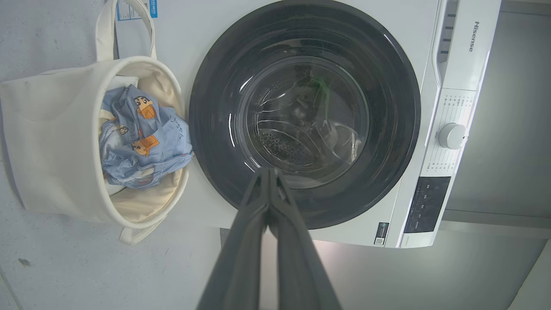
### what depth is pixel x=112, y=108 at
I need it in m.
Its depth is about 0.398 m.

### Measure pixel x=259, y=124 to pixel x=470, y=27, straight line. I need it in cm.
About 48.7 cm apart.

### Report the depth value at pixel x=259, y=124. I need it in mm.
Somewhere near 540 mm.

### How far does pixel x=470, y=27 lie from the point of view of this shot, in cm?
The camera is 40.1 cm from pixel x=470, y=27.

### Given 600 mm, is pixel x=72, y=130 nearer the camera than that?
Yes

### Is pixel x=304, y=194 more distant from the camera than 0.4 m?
Yes

